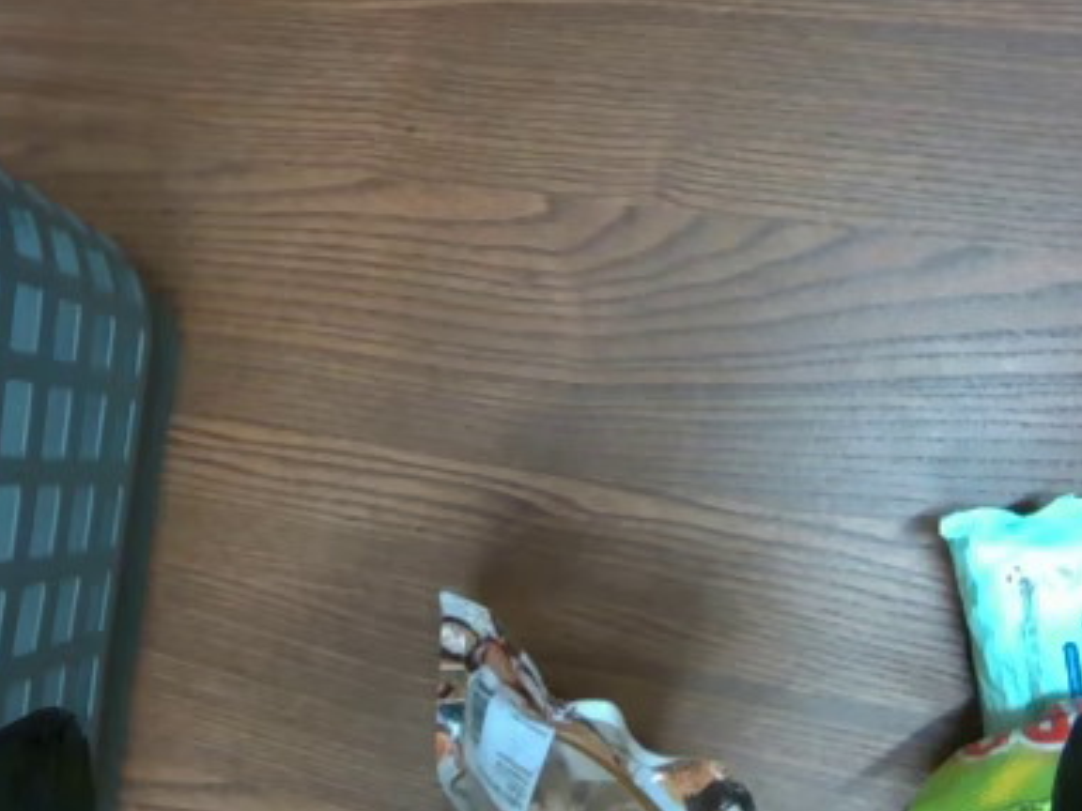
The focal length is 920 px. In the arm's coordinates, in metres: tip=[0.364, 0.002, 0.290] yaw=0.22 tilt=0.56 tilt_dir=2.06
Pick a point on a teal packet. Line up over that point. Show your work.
Teal packet: at (1066, 567)
Spot straight below the gripper: (668, 582)
Gap right in the picture ≈ 0.143 m
Gap up in the picture ≈ 0.011 m
Picture right, in the arm's axes = (cos(yaw), sin(yaw)) = (cos(0.22), sin(0.22)) = (0.976, 0.218)
Picture up, in the arm's axes = (-sin(yaw), cos(yaw)) = (-0.218, 0.976)
Move = gap right * picture right + gap up * picture up = 0.143 * (0.976, 0.218) + 0.011 * (-0.218, 0.976) = (0.137, 0.042) m
New position = tip + move = (0.364, 0.002) + (0.137, 0.042) = (0.501, 0.044) m
Distance to move = sqrt(0.137^2 + 0.042^2) = 0.143 m
Lined up before moving (within 0.02 m)? 0.143 >= 0.02, so no
